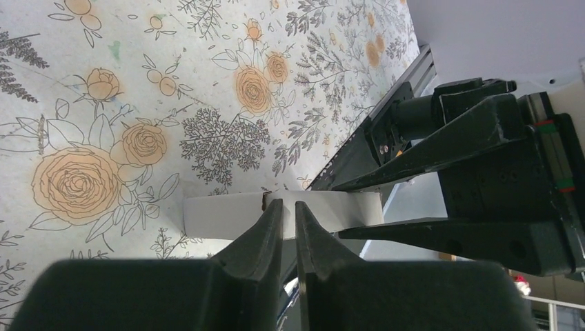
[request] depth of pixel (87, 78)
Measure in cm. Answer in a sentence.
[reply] The camera is separated from pixel (87, 78) by 16.3cm.
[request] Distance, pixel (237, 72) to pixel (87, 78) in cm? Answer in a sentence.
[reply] The actual distance between pixel (237, 72) and pixel (87, 78) is close to 11.0cm.
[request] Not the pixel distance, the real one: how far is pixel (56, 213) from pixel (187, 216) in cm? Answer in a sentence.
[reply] The estimated distance from pixel (187, 216) to pixel (56, 213) is 7.0cm.
